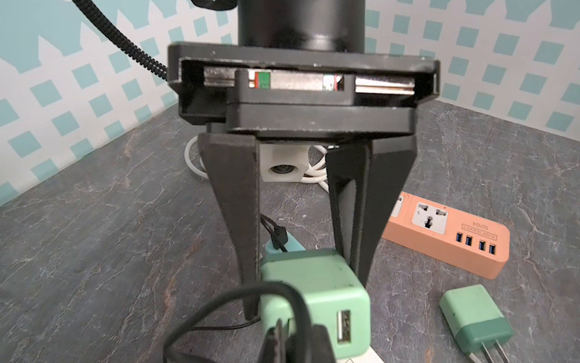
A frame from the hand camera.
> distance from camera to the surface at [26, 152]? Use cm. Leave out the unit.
46.9
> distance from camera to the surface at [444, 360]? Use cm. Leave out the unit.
26.4
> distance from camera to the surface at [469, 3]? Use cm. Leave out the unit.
49.2
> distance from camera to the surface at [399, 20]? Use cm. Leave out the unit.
57.6
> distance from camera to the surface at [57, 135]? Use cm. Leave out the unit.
49.6
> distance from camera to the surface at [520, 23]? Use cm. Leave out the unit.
46.5
